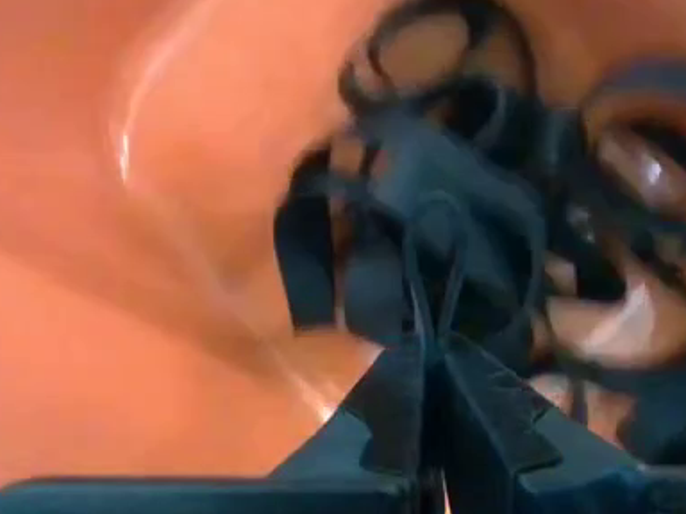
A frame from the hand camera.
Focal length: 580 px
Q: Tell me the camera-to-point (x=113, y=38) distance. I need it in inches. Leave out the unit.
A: 7.9
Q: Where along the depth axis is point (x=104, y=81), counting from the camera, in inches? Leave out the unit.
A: 8.3
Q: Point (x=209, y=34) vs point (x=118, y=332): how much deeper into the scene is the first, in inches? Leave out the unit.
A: 1.4
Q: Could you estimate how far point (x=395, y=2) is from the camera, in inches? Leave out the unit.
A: 7.7
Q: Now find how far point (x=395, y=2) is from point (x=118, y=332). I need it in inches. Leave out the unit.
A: 5.5
